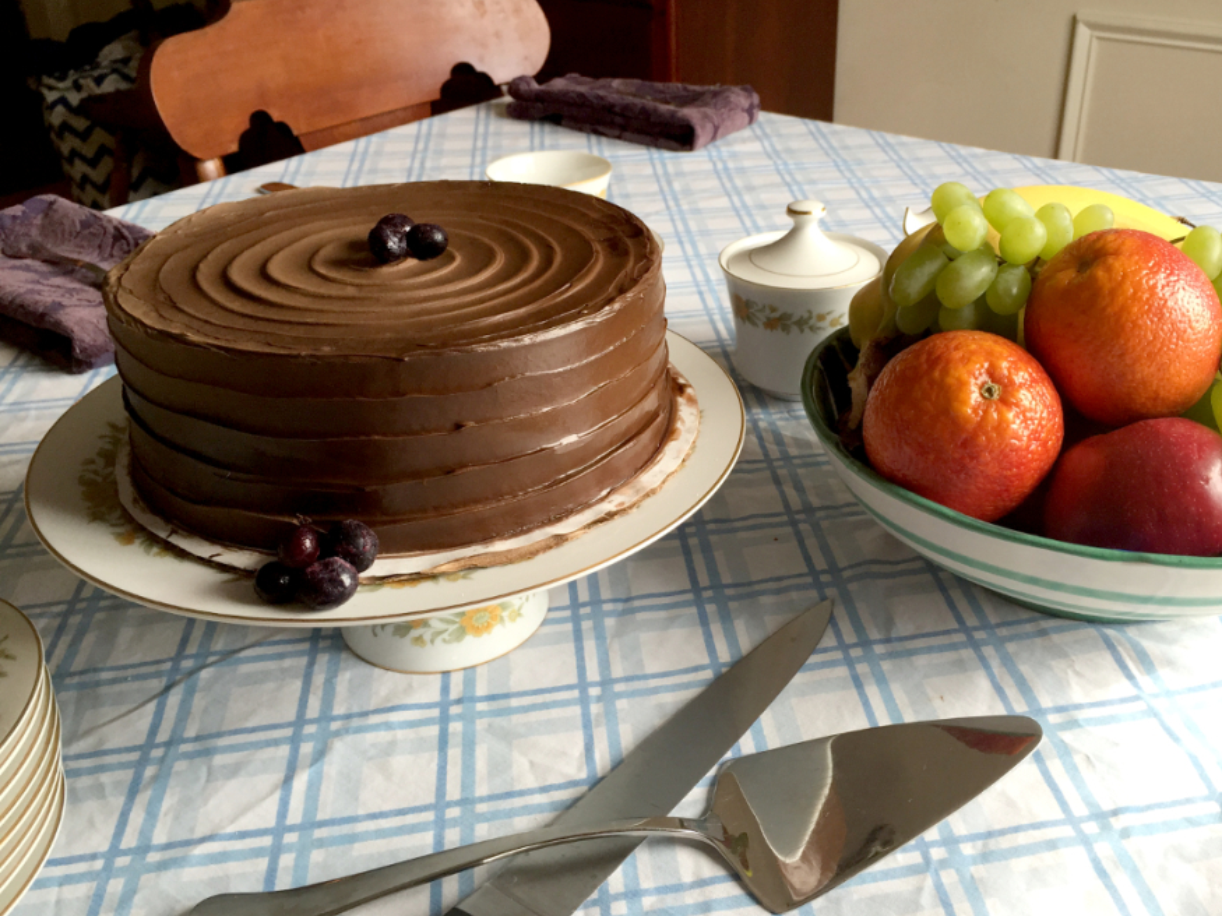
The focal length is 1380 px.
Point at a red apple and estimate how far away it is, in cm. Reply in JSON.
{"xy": [1151, 490], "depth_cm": 48.9}
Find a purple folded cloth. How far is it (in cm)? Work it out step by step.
Location: (638, 109)
Endpoints: (513, 99), (756, 117)
Size in pixels = √((756 - 513)² + (117 - 99)²) = 244 px
True size ≈ 20.2 cm
Distance = focal length × true size / size in pixels = 1380 × 20.2 / 244 = 114.2 cm
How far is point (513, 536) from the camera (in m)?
0.52
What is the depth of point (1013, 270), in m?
0.55
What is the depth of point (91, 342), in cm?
74.7
